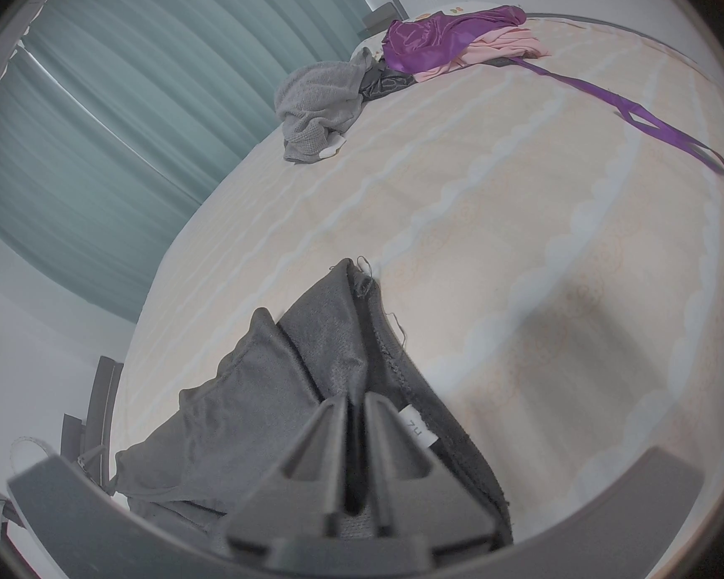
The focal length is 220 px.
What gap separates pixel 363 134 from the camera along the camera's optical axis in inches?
9.89

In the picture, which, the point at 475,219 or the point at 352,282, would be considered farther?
the point at 352,282

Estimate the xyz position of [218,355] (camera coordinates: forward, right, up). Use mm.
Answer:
(185, -142, -67)

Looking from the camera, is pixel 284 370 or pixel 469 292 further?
pixel 284 370

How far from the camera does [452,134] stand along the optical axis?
0.529 feet

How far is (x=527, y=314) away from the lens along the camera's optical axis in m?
0.08

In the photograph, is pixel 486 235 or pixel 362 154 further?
pixel 362 154

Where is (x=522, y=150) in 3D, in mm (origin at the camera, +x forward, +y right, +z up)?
(117, 116, 97)

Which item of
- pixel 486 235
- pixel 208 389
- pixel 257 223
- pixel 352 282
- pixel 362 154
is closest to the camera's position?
pixel 486 235

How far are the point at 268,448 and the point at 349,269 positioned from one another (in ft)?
0.45

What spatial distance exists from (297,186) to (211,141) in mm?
1355

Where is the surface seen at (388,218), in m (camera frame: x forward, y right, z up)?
(0.152, 0.019, 0.051)

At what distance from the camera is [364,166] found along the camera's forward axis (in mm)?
204

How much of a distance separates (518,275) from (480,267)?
0.063 feet

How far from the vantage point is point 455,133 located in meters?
0.16

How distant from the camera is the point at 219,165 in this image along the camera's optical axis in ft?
3.66

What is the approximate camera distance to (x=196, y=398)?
175 mm

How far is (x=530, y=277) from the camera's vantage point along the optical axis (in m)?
0.09

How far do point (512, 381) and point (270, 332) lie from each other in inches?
6.31

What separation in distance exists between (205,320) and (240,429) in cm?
15.4

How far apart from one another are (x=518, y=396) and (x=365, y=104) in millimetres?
468

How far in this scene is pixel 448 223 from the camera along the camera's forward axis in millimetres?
124

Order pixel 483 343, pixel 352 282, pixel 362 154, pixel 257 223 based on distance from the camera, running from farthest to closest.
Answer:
pixel 257 223 > pixel 362 154 > pixel 352 282 > pixel 483 343
